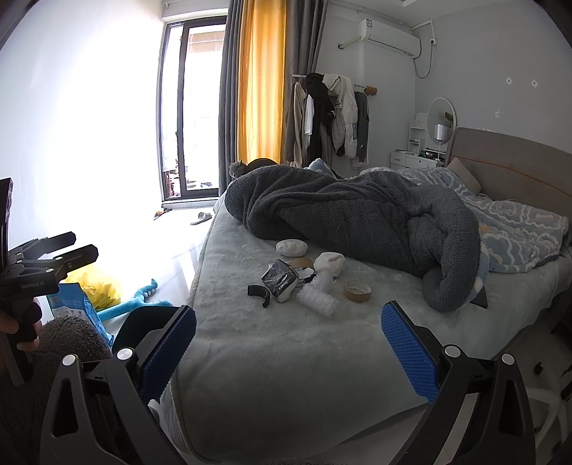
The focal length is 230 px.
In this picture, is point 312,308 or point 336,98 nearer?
point 312,308

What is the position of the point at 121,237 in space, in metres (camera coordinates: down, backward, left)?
(0.027, -1.426, 1.255)

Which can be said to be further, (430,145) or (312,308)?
(430,145)

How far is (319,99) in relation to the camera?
1.803m

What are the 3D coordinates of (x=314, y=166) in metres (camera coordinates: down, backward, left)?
(-0.284, -0.957, -0.120)

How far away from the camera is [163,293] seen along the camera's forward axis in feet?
3.440

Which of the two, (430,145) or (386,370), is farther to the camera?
(430,145)

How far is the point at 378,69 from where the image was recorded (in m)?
2.018

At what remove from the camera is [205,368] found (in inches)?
10.32

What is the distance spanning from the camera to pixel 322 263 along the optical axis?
468 mm

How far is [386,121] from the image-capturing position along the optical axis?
228.5 cm

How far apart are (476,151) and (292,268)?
6.746ft

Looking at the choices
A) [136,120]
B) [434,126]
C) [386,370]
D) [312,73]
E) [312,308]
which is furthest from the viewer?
[434,126]

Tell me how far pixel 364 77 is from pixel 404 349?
279.6 cm

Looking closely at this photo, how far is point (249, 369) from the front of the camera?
0.261m

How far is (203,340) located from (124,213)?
1.687m

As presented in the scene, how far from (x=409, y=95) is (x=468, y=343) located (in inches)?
115.69

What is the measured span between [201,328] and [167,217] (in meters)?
2.092

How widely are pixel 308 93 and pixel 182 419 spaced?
7.171ft

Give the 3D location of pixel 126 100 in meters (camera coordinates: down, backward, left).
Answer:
(-1.088, -1.310, 1.305)

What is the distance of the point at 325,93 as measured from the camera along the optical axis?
1801mm

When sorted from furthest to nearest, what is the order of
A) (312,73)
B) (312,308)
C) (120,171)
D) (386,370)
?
1. (312,73)
2. (120,171)
3. (312,308)
4. (386,370)

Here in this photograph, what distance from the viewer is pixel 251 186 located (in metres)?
0.671
